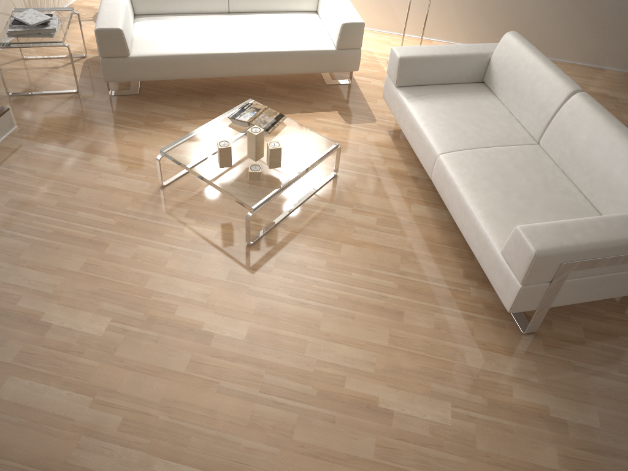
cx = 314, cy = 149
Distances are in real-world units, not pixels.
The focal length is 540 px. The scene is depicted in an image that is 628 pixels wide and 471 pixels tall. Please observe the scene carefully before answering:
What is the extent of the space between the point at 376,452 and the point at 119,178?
1995 mm

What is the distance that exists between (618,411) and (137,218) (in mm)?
2412

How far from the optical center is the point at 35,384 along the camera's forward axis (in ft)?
6.98

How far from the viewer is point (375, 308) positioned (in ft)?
8.31

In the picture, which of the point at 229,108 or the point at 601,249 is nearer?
the point at 601,249

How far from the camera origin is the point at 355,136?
362cm

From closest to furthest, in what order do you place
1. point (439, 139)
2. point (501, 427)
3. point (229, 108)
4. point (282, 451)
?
point (282, 451) → point (501, 427) → point (439, 139) → point (229, 108)

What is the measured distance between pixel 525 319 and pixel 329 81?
2272 millimetres

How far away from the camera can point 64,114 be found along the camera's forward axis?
3564 millimetres

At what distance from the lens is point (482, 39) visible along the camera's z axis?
4.78 metres

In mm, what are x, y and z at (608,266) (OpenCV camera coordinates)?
(1245, 494, 2269)

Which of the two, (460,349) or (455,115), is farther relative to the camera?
(455,115)

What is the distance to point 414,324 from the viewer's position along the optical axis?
248cm

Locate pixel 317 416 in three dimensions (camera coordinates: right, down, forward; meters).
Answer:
(0.01, 1.05, 2.11)

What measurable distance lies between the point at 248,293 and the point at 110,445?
828 mm

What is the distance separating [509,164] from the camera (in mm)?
2836

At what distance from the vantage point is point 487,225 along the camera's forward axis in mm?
2487

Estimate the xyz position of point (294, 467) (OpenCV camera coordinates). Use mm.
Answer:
(-70, 1160, 1958)

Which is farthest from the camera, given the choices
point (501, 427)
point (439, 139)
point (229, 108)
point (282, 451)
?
point (229, 108)

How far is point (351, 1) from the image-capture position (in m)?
4.84

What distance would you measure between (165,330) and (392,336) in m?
1.01

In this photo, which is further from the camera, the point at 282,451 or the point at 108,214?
the point at 108,214

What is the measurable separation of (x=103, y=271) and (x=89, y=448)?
2.70ft
